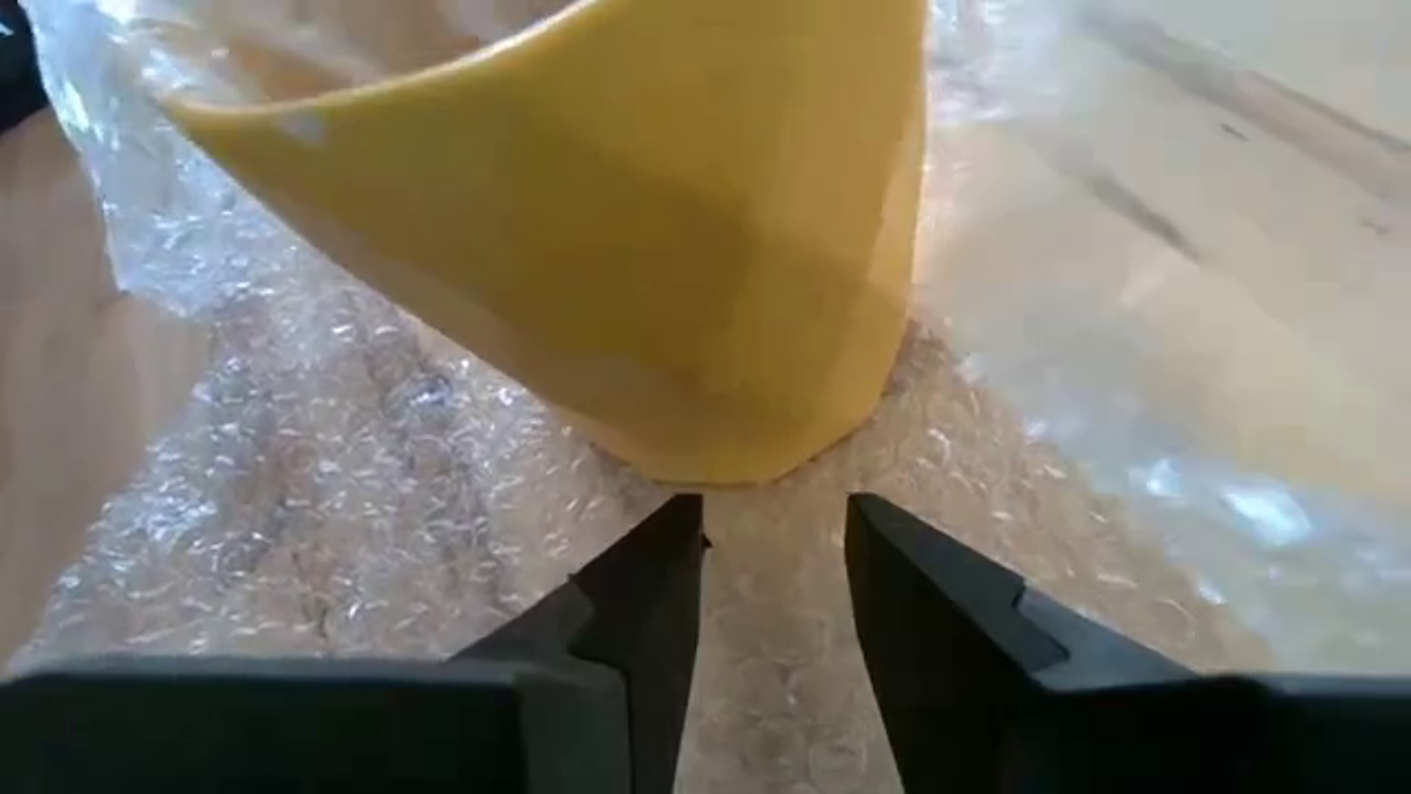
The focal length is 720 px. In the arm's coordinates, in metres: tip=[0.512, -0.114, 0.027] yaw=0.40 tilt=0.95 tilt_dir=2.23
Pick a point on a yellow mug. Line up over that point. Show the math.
Yellow mug: at (640, 221)
Spot straight below the gripper: (811, 575)
Gap right in the image ≈ 0.000 m
Gap up in the image ≈ 0.014 m
Image right, in the arm's axes = (cos(yaw), sin(yaw)) = (cos(0.40), sin(0.40)) = (0.921, 0.389)
Image up, in the arm's axes = (-sin(yaw), cos(yaw)) = (-0.389, 0.921)
Move = gap right × image right + gap up × image up = 0.000 × (0.921, 0.389) + 0.014 × (-0.389, 0.921) = (-0.005, 0.013) m
Goal = tip + move = (0.512, -0.114) + (-0.005, 0.013) = (0.507, -0.101) m
Length of the move = √((-0.005)² + 0.013²) = 0.014 m
Lined up already (within 0.02 m)? 0.014 < 0.02, so yes
